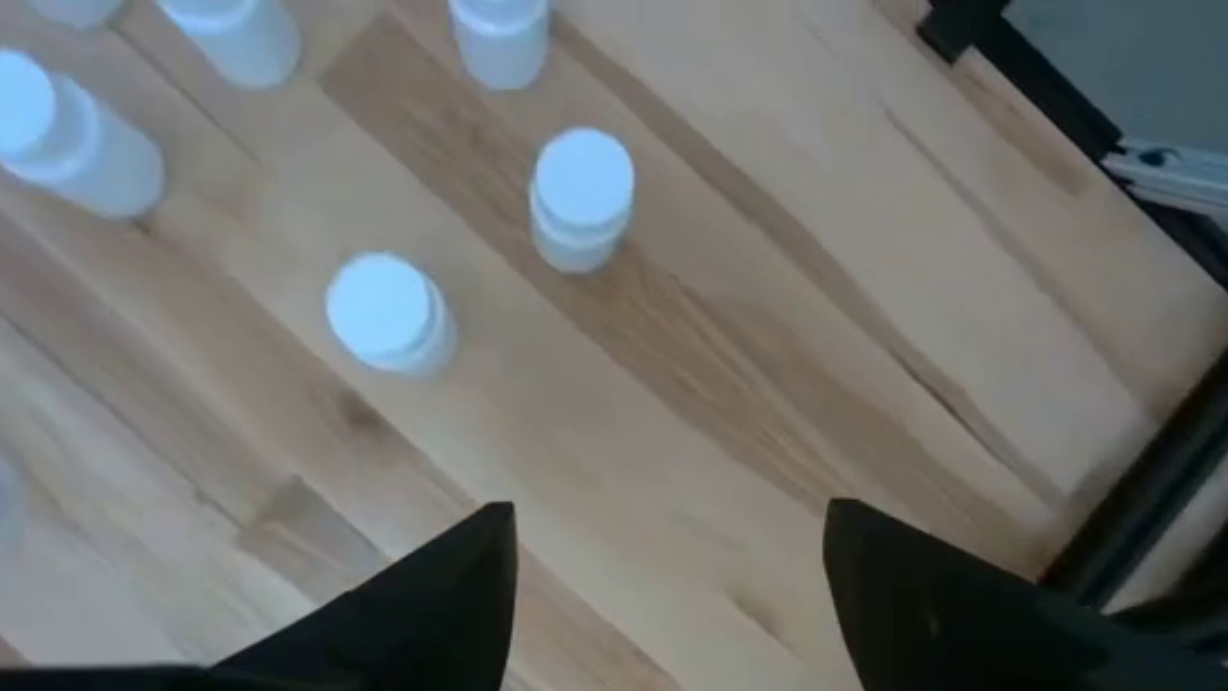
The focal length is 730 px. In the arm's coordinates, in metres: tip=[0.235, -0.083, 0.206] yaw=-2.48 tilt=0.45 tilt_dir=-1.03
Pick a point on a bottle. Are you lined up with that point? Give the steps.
Bottle: at (25, 119)
Where the gripper would land: (611, 497)
Error right in the image: about -0.203 m
Error up in the image: about 0.130 m
Image right, in the arm's axes = (cos(yaw), sin(yaw)) = (cos(-2.48), sin(-2.48)) = (-0.789, -0.614)
Image up, in the arm's axes = (-sin(yaw), cos(yaw)) = (0.614, -0.789)
Move = error right * image right + error up * image up = -0.203 * (-0.789, -0.614) + 0.130 * (0.614, -0.789) = (0.240, 0.022) m
Target = tip + move = (0.235, -0.083) + (0.240, 0.022) = (0.475, -0.061) m
Distance to move = sqrt(0.240^2 + 0.022^2) = 0.241 m
Lined up (within 0.02 m)? 0.241 >= 0.02, so no
